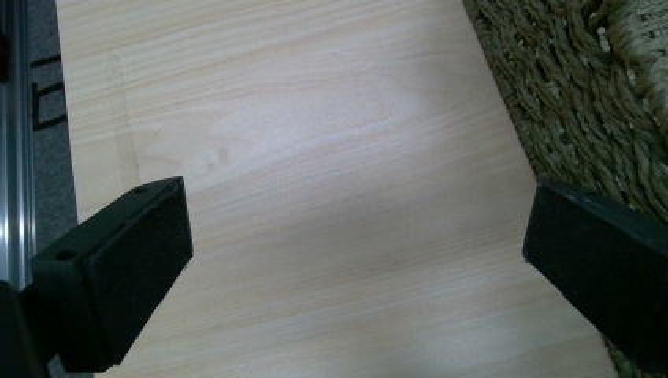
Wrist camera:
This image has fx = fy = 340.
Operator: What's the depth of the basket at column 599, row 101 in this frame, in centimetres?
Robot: 11.8 cm
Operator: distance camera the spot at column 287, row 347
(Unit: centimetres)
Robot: 16.0 cm
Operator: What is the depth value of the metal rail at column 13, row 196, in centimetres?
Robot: 88.0 cm
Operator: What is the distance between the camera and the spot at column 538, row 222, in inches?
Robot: 3.5 in
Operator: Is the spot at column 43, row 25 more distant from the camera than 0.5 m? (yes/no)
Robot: yes
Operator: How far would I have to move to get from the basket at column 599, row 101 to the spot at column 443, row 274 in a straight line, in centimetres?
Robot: 9.3 cm
